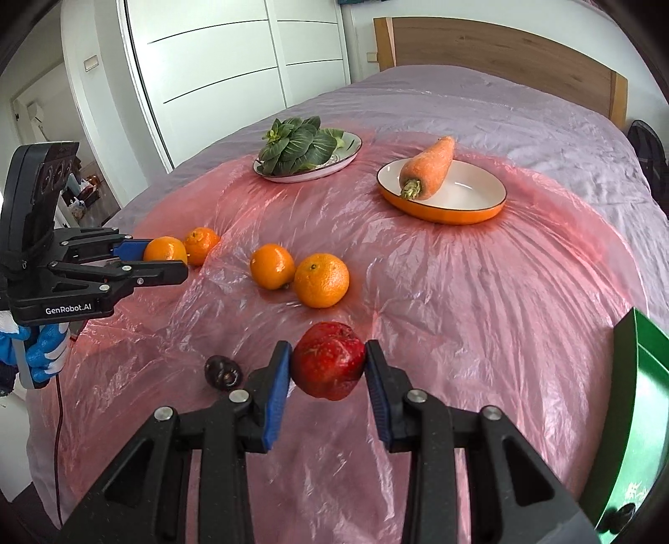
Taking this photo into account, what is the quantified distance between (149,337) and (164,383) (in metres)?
0.057

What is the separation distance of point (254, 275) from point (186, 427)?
0.169m

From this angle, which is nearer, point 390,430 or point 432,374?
point 390,430

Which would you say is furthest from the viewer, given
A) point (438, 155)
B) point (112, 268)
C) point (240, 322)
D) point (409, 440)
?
point (438, 155)

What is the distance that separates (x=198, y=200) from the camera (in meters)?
0.330

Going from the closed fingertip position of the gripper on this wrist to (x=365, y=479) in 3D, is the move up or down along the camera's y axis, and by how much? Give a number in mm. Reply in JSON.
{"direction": "down", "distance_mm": 71}

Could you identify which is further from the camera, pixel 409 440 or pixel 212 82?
pixel 212 82

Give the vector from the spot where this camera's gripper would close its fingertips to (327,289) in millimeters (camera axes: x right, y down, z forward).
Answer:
(-1, -30, 63)

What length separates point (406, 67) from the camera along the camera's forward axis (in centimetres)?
92.5

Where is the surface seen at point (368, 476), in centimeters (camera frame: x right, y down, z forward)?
(2.3, 10.6, 10.9)

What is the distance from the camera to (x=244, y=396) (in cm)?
7.7

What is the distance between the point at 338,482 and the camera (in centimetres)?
11.0

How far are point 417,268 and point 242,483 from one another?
0.627 feet

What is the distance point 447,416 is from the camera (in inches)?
2.54

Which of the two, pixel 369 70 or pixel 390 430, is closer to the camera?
pixel 390 430

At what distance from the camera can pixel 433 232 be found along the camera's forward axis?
236mm

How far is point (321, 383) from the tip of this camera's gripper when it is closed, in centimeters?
2.9

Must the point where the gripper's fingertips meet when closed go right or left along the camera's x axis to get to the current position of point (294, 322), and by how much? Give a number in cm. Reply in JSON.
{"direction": "left", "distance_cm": 2.6}

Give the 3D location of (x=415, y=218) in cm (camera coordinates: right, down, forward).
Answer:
(9.5, -6.7, 25.8)

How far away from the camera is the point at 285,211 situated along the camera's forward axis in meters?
0.297

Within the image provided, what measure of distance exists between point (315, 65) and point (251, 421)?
5.554 ft

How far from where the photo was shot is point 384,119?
0.503m

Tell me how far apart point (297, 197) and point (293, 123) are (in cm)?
14.2

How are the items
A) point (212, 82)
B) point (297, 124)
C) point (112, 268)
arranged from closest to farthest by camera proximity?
point (112, 268), point (297, 124), point (212, 82)

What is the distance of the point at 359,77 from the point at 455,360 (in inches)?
76.40

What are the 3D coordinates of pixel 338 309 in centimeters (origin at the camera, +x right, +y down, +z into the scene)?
(0.9, 2.1, 19.9)

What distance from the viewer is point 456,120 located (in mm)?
486
